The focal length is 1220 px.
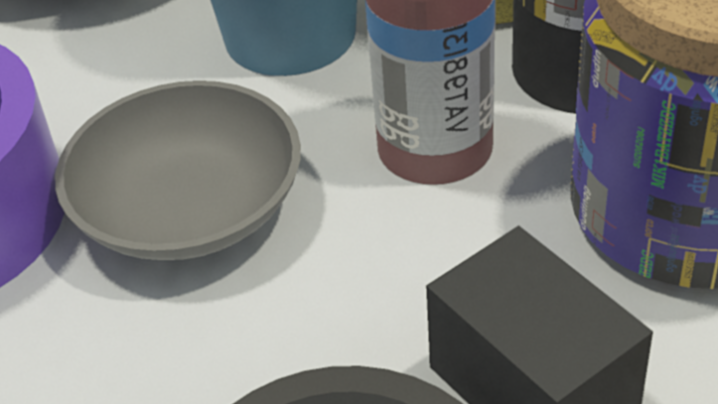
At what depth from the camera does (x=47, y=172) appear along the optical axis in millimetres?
431

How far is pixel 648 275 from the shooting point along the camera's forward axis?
0.400 metres

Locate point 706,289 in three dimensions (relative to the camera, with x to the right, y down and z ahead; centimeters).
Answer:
(11.4, 2.9, 40.4)

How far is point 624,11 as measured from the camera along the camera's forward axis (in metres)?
0.347

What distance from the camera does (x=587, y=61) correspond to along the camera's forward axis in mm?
375

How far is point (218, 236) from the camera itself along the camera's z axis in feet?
1.324

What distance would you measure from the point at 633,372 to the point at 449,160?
118 mm

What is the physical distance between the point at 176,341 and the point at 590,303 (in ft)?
0.451

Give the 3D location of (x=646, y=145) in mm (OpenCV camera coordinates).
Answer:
(85, -17, 365)

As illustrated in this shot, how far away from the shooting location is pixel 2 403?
0.390m

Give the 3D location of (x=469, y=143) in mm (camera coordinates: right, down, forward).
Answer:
(39, -21, 437)

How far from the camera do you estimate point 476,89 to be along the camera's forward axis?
1.384 ft

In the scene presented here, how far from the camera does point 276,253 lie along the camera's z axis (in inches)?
16.86

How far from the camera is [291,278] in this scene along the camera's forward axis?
42.0 cm
